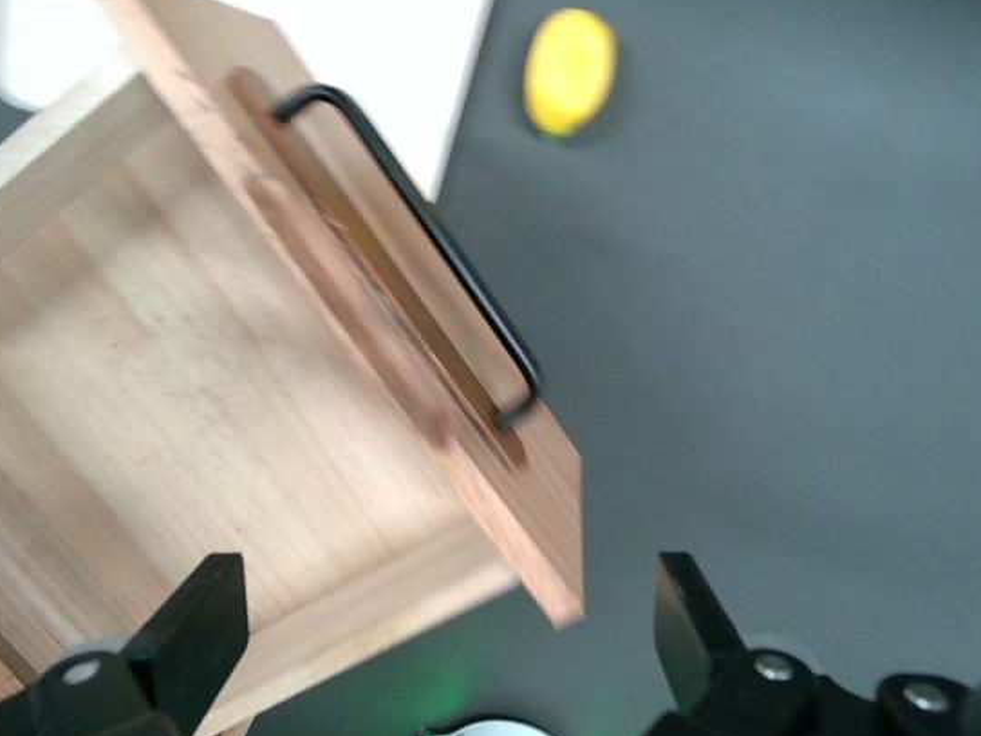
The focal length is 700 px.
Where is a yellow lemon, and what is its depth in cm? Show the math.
Location: (569, 73)
Edge pixels: (569, 9), (569, 134)
Size in the image = 134 - 9 = 125 px
True size ≈ 8.2 cm
Depth = focal length · true size / size in the image = 700 · 8.2 / 125 = 45.9 cm
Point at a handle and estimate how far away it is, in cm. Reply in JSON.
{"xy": [317, 91], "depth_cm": 27.6}
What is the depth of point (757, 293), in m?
0.543
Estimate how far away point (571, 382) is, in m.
0.585
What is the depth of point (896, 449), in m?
0.567
